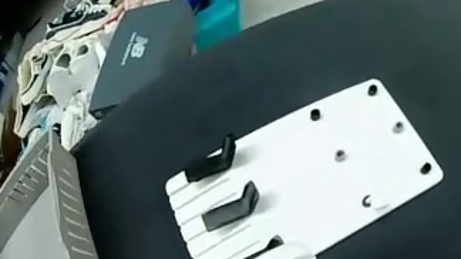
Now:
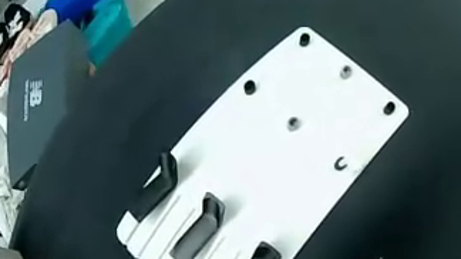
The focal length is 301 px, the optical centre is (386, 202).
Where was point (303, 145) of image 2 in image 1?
[342, 176]
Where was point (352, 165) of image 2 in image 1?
[376, 205]
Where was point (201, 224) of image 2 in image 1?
[236, 204]
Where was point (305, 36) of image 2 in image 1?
[373, 87]
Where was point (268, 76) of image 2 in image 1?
[333, 110]
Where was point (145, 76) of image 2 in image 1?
[236, 74]
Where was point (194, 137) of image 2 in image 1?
[256, 137]
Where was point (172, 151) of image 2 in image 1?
[236, 141]
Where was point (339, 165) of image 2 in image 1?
[365, 202]
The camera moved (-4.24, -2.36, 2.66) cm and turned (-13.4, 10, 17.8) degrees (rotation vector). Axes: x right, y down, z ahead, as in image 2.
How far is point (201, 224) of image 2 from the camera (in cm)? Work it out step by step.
In image 1: (236, 204)
Lens distortion: too large to triangulate
Depth by eye: about 21.9 cm
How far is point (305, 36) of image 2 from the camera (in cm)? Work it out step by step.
In image 1: (373, 87)
Lens distortion: too large to triangulate
Depth by eye: about 28.0 cm
